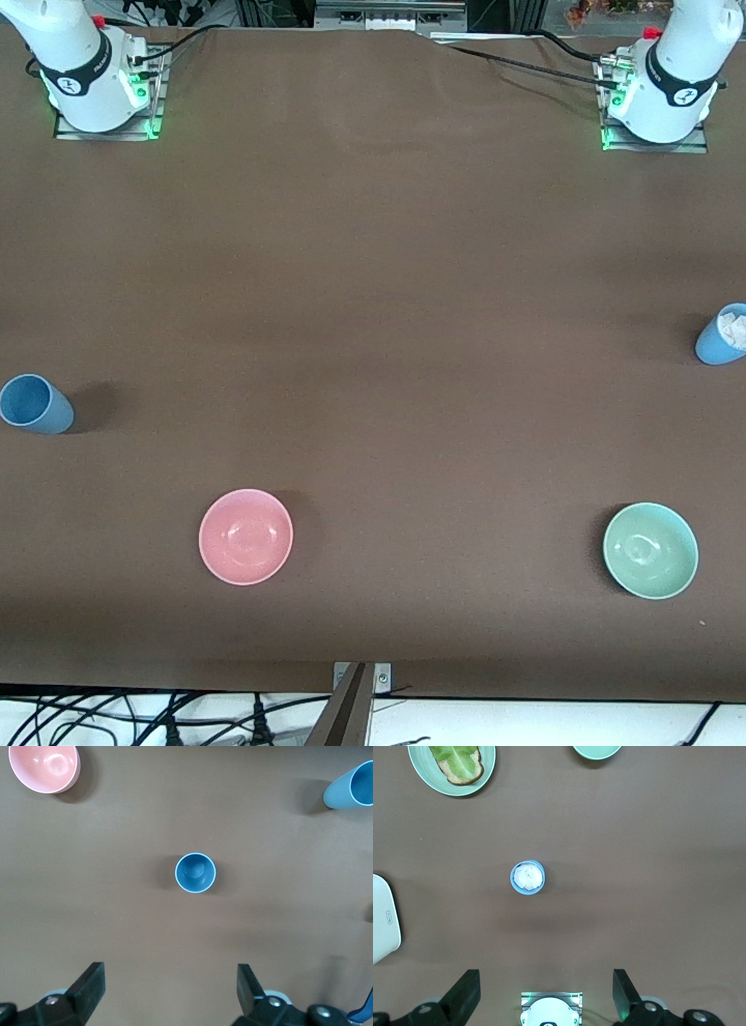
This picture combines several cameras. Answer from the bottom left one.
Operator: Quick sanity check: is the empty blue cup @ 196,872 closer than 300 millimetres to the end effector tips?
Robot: no
